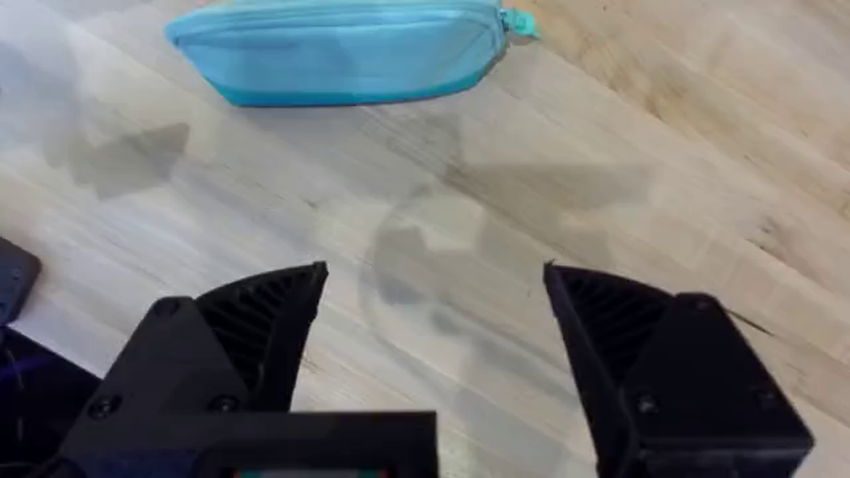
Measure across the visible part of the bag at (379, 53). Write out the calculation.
Actual size ≈ 23.3 cm
Endpoints: (183, 53), (500, 53)
Apparent size = 500 - 183 = 317 px
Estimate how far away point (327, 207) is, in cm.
41.6
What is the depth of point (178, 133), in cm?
41.1
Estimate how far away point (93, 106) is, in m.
0.41
